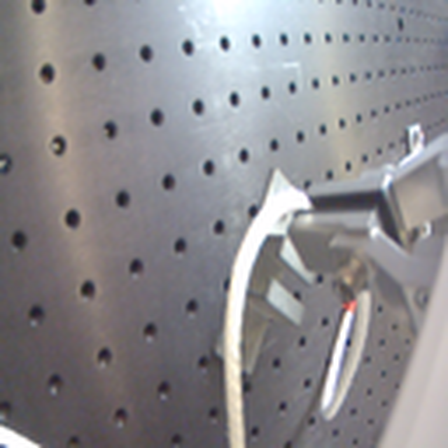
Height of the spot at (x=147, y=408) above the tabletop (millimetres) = 0
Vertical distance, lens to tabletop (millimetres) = 159
